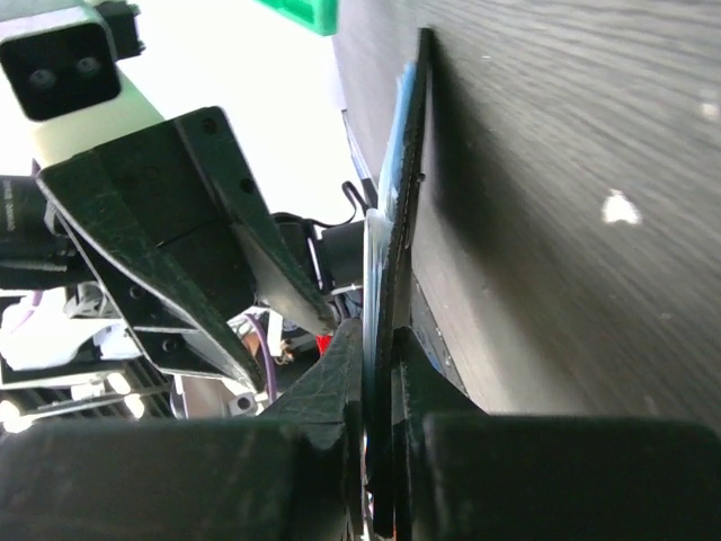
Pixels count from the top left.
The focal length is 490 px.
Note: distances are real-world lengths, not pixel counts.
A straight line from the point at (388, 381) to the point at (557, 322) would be 5.3 centimeters long.
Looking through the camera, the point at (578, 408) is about 12.3 centimeters away.
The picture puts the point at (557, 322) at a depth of 12.4 centimeters.
